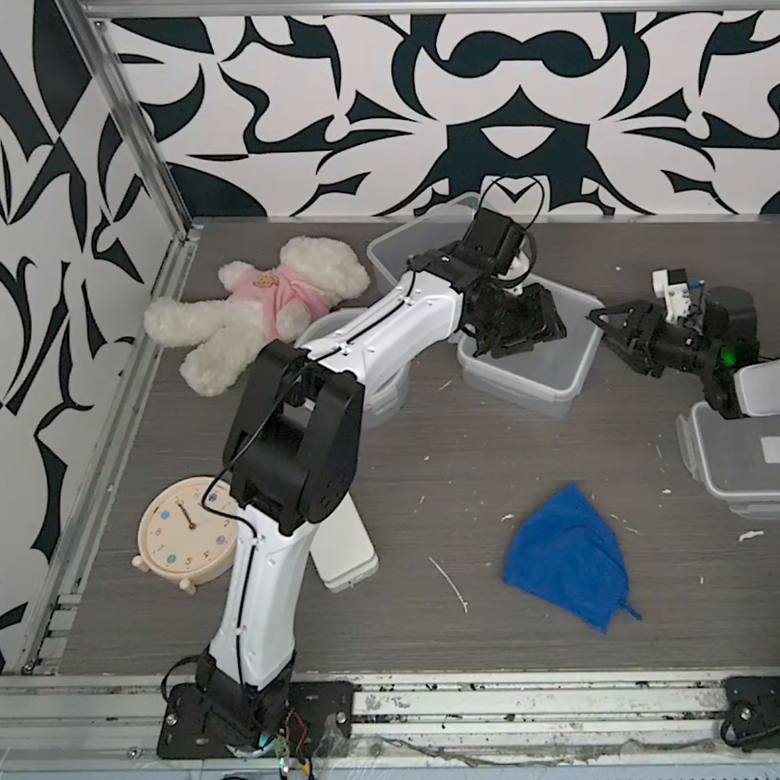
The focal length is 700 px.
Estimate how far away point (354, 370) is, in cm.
56.4
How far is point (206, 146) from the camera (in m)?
1.154
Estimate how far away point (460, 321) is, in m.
0.716
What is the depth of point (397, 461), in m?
0.948
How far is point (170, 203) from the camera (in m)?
1.200
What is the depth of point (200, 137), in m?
1.138
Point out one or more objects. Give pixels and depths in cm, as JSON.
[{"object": "blue cleaning cloth", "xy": [563, 554], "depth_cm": 83.2}]
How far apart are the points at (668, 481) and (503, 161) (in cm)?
56.9
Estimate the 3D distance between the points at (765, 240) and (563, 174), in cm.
37.6
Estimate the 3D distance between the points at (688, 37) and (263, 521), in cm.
85.4
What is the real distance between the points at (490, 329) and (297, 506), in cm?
34.8
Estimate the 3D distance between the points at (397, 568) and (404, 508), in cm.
7.6
